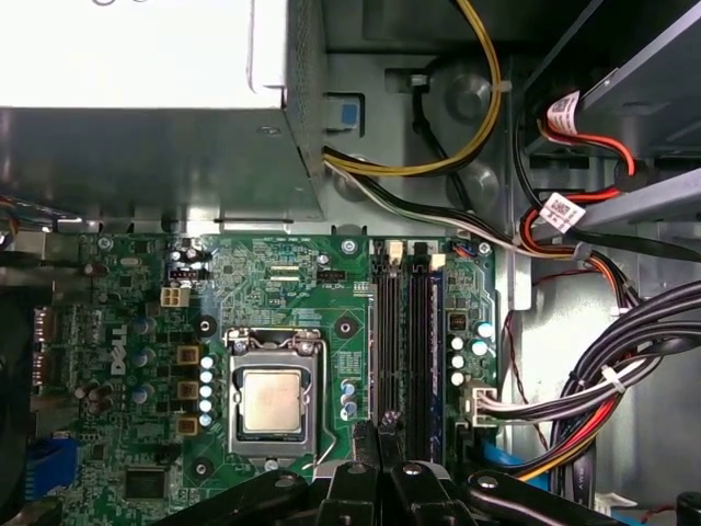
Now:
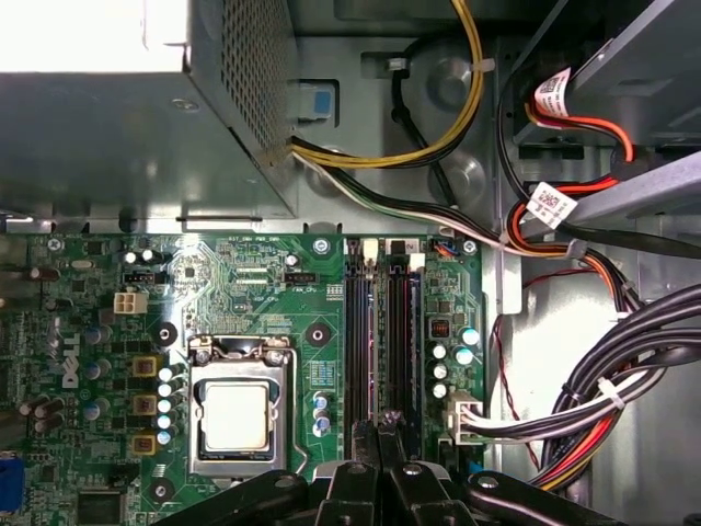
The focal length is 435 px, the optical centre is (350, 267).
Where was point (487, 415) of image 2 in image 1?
[501, 400]
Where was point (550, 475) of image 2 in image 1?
[557, 452]
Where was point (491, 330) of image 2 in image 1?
[503, 324]
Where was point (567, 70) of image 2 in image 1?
[577, 93]
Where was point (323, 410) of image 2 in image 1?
[350, 396]
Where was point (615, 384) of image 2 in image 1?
[616, 371]
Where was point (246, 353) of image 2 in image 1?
[281, 343]
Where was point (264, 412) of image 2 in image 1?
[297, 397]
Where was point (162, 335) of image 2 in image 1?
[203, 327]
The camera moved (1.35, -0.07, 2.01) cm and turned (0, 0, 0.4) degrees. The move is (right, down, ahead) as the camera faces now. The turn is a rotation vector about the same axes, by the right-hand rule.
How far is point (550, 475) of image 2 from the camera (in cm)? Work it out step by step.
Match in image 1: (557, 452)
Lens distortion: small
Without the rotation = (557, 452) rotated by (0, 0, -0.4) degrees = (558, 451)
Disparity in y = 451 - 475 = -24 px
Pixels from centre = 451 - 267 = 184 px
Depth = (focal length * move down - pixels from centre * move ahead) / disparity = (435 * (-0.07) - 184 * 2.01) / (-24) = (-30.45 - 369.84) / (-24) = -400.29 / (-24) = 16.7 cm
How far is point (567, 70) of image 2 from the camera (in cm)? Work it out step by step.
Match in image 1: (577, 93)
Lens distortion: small
Without the rotation = (577, 93) rotated by (0, 0, -0.4) degrees = (576, 91)
Disparity in y = 91 - 70 = 21 px
Pixels from centre = 91 - 267 = -176 px
Depth = (focal length * move down - pixels from centre * move ahead) / disparity = (435 * (-0.07) - (-176) * 2.01) / 21 = (-30.45 - (-353.76)) / 21 = 323.31 / 21 = 15.4 cm
